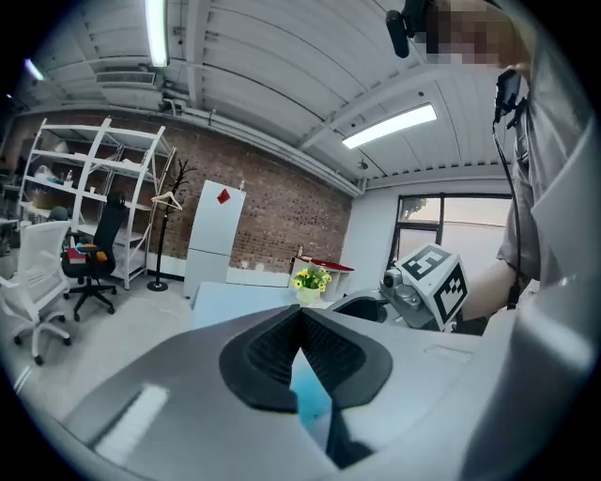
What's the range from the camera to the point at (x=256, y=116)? Roughly 1.88 meters from the viewpoint.
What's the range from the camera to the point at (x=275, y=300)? Roughly 0.62 meters from the viewpoint.
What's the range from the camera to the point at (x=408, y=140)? Roughly 1.59 meters from the viewpoint.
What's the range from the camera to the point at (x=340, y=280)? Roughly 3.01 meters from the viewpoint.
